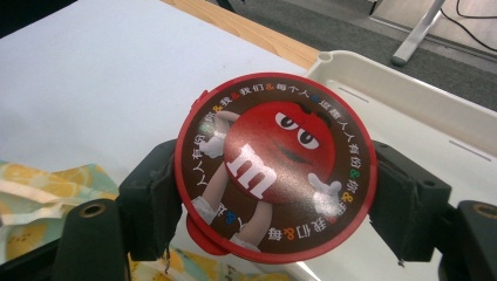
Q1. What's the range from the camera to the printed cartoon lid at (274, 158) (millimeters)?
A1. Depth: 82 mm.

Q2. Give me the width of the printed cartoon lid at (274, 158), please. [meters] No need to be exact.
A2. Around 0.06 m across.

